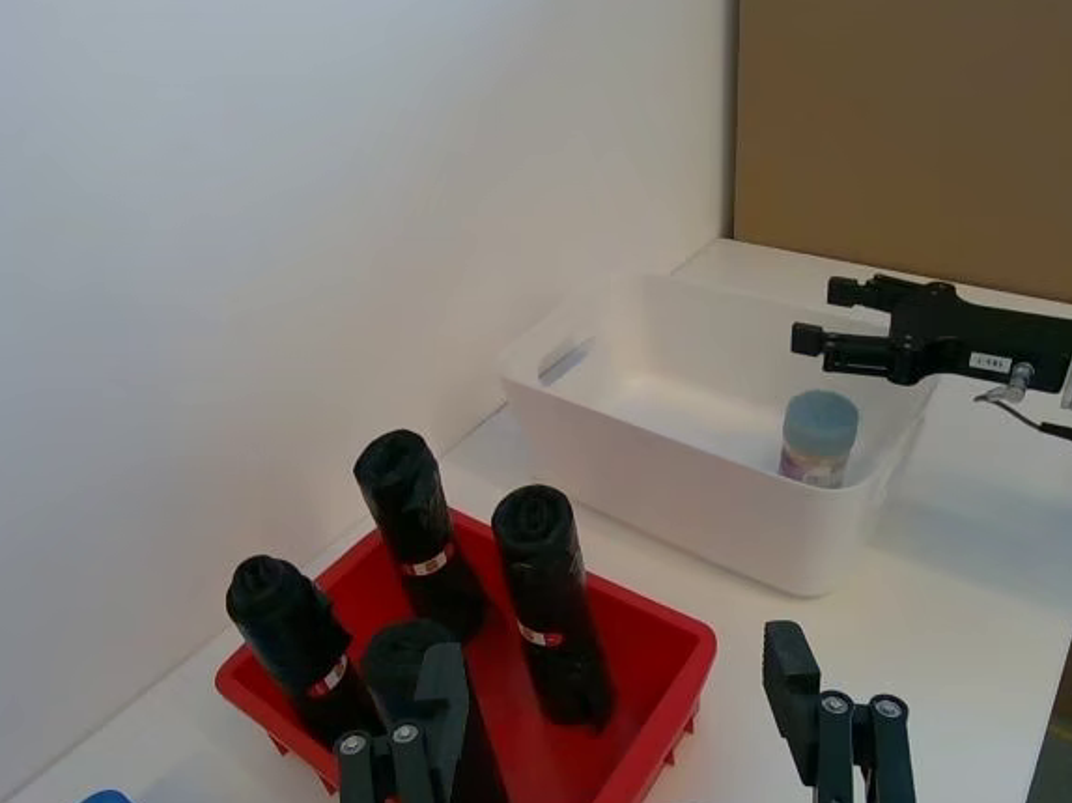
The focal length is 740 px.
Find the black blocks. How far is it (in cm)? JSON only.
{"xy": [553, 583], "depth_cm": 36.8}
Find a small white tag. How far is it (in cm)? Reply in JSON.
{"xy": [992, 361], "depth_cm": 40.8}
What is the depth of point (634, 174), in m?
0.81
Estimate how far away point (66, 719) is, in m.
0.47
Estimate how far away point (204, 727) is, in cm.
47.9
